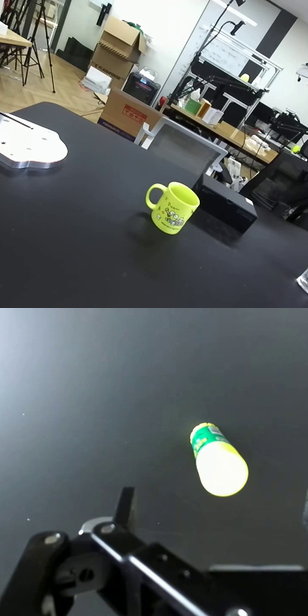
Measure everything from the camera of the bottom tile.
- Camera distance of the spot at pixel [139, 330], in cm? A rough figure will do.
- 28 cm
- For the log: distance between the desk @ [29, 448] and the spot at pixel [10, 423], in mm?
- 30 mm
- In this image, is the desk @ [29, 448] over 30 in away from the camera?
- No
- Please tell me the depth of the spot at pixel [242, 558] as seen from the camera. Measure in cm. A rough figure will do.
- 34 cm
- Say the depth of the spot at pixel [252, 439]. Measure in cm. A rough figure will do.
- 31 cm
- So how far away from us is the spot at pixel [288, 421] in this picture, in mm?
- 298 mm
